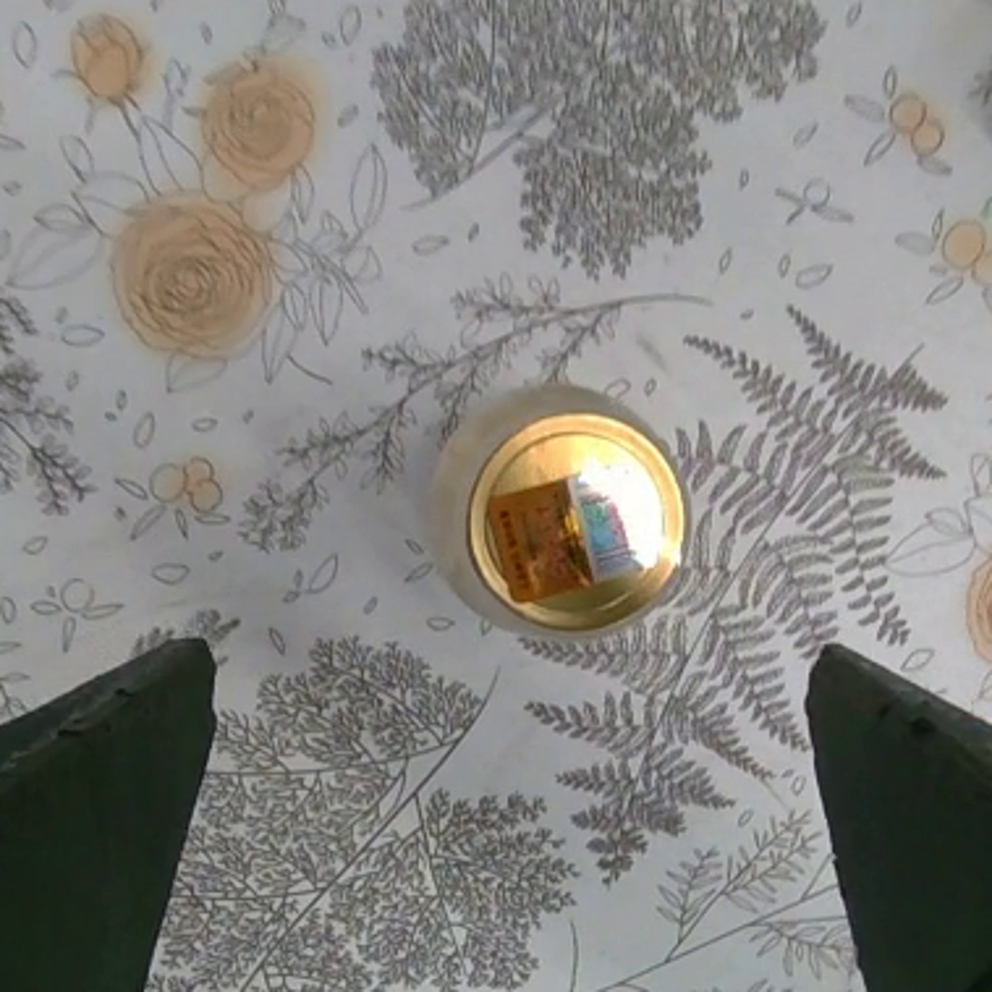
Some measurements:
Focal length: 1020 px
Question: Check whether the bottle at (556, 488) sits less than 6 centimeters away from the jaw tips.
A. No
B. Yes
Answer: B

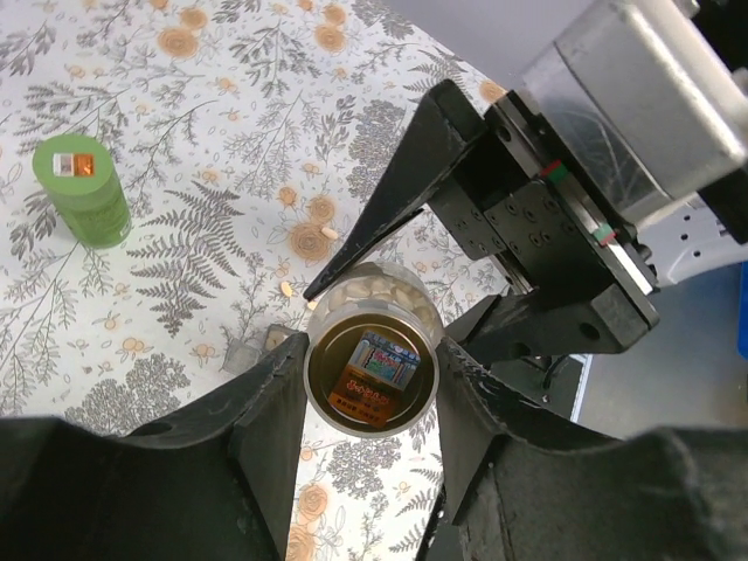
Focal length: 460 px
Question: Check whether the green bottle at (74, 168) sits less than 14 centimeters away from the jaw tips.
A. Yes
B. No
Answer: B

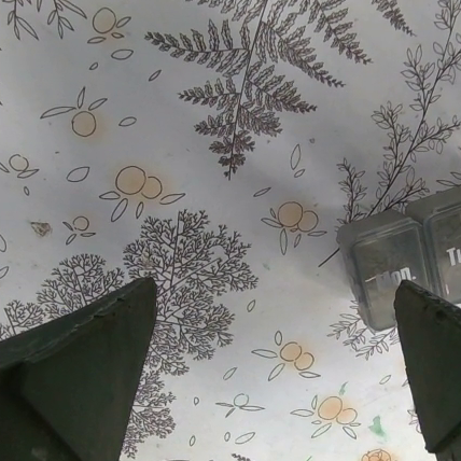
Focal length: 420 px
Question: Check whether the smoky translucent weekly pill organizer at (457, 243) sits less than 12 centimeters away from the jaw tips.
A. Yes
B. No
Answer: A

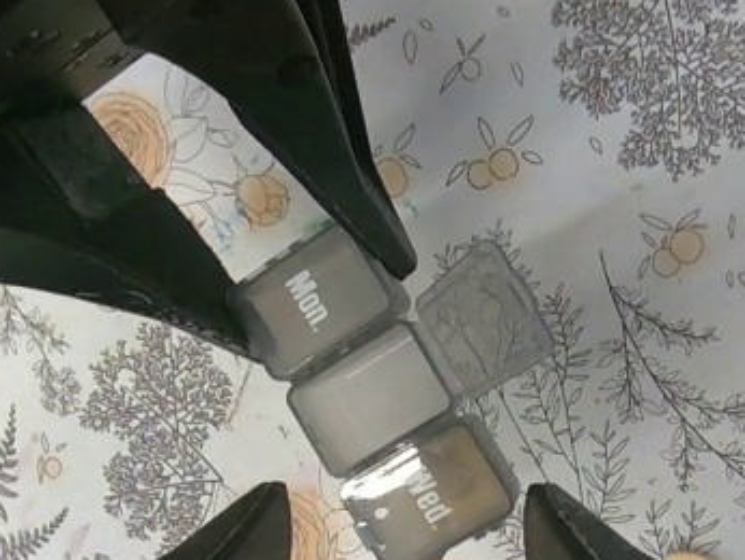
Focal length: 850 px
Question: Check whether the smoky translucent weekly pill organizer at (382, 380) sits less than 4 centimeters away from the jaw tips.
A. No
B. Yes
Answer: A

